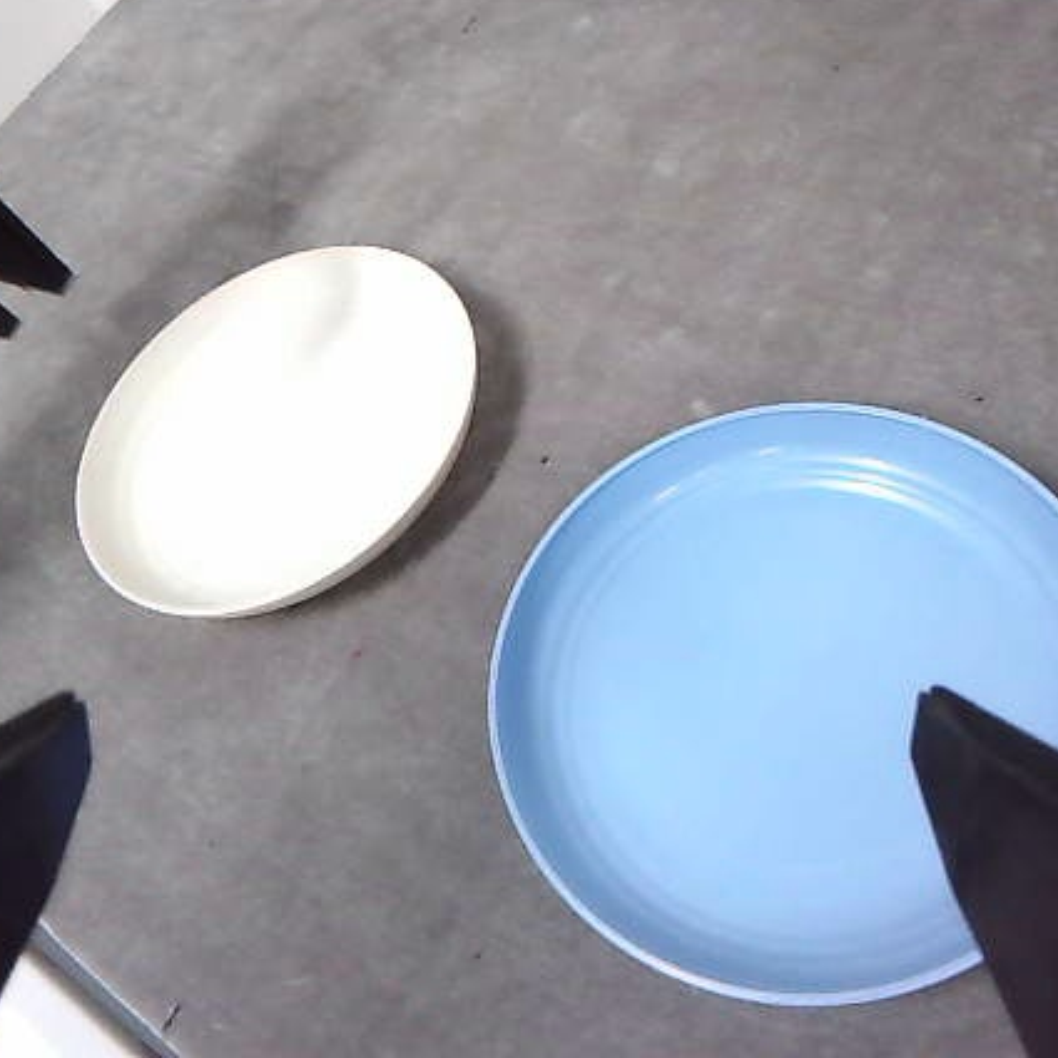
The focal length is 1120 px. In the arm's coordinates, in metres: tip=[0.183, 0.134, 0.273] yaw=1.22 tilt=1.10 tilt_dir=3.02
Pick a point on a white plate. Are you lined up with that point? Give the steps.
White plate: pixel (275, 429)
Spot straight below the gripper: below the image
Offset right in the image ≈ -0.211 m
Offset up in the image ≈ 0.287 m
Image right, in the arm's axes = (cos(yaw), sin(yaw)) = (cos(1.22), sin(1.22)) = (0.344, 0.939)
Image up, in the arm's axes = (-sin(yaw), cos(yaw)) = (-0.939, 0.344)
Move = offset right × image right + offset up × image up = -0.211 × (0.344, 0.939) + 0.287 × (-0.939, 0.344) = (-0.342, -0.099) m
Goal = tip + move = (0.183, 0.134) + (-0.342, -0.099) = (-0.159, 0.035) m
Length of the move = √((-0.342)² + (-0.099)²) = 0.356 m
Lined up (within 0.02 m)? 0.356 ≥ 0.02, so no
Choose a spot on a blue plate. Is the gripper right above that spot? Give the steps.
Blue plate: pixel (805, 685)
Spot straight below the gripper: below the image
Offset right in the image ≈ 0.006 m
Offset up in the image ≈ 0.120 m
Image right, in the arm's axes = (cos(yaw), sin(yaw)) = (cos(1.22), sin(1.22)) = (0.344, 0.939)
Image up, in the arm's axes = (-sin(yaw), cos(yaw)) = (-0.939, 0.344)
Move = offset right × image right + offset up × image up = 0.006 × (0.344, 0.939) + 0.120 × (-0.939, 0.344) = (-0.111, 0.047) m
Goal = tip + move = (0.183, 0.134) + (-0.111, 0.047) = (0.072, 0.181) m
Length of the move = √((-0.111)² + 0.047²) = 0.121 m
Lined up (within 0.02 m)? 0.121 ≥ 0.02, so no
